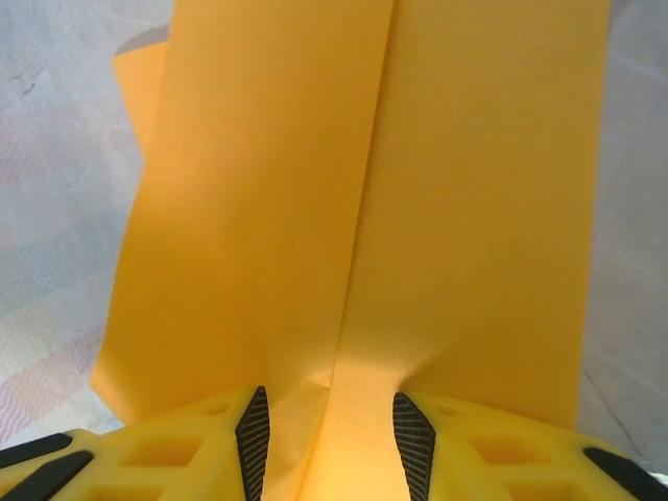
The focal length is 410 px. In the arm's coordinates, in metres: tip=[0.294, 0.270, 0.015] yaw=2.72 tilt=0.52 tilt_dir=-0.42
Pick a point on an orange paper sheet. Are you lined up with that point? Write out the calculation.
Orange paper sheet: pixel (467, 271)
Where the gripper would land: (342, 397)
Offset right in the picture ≈ 0.024 m
Offset up in the picture ≈ 0.038 m
Picture right, in the arm's axes = (cos(yaw), sin(yaw)) = (cos(2.72), sin(2.72)) = (-0.912, 0.409)
Picture up, in the arm's axes = (-sin(yaw), cos(yaw)) = (-0.409, -0.912)
Move = offset right * picture right + offset up * picture up = 0.024 * (-0.912, 0.409) + 0.038 * (-0.409, -0.912) = (-0.037, -0.025) m
Target = tip + move = (0.294, 0.270) + (-0.037, -0.025) = (0.257, 0.245) m
Length of the move = sqrt((-0.037)^2 + (-0.025)^2) = 0.045 m
Lined up (within 0.02 m)? 0.045 >= 0.02, so no
